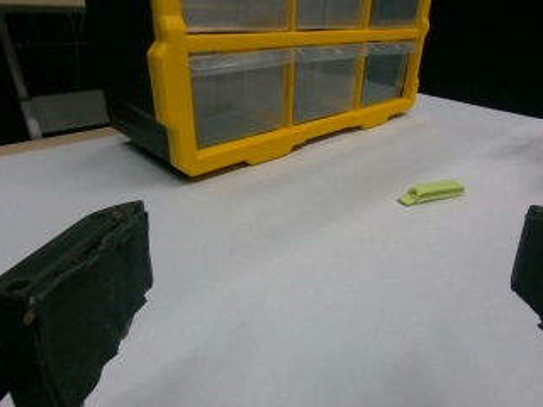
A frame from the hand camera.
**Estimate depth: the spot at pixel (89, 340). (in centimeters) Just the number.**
7

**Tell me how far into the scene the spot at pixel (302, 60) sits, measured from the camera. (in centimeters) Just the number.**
37

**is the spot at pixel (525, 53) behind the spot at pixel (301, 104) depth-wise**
yes

